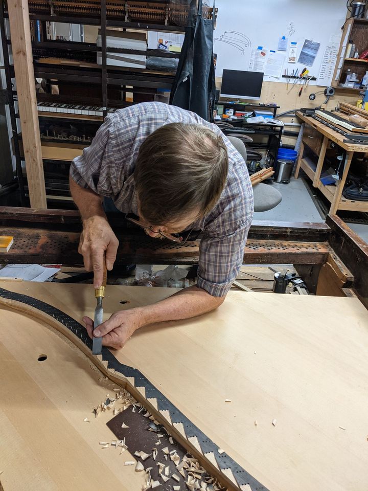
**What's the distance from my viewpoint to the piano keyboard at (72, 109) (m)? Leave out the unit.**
3.89

